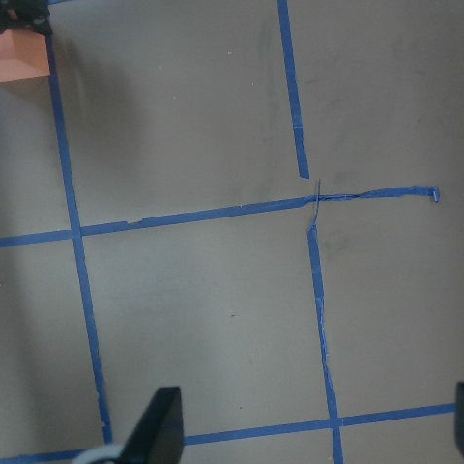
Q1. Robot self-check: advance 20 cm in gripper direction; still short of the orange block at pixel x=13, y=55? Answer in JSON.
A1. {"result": true}

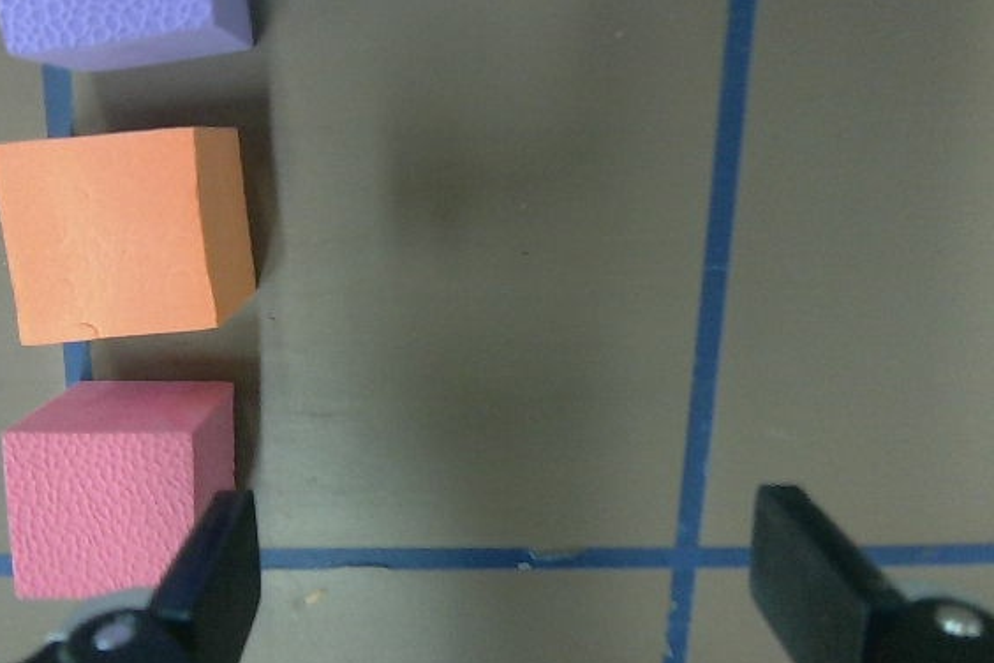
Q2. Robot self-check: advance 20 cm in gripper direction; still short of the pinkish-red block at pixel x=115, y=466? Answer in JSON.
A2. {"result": false}

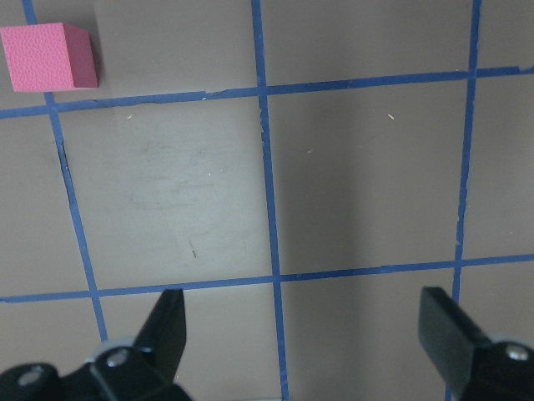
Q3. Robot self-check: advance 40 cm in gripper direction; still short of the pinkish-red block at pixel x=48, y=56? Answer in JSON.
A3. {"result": false}

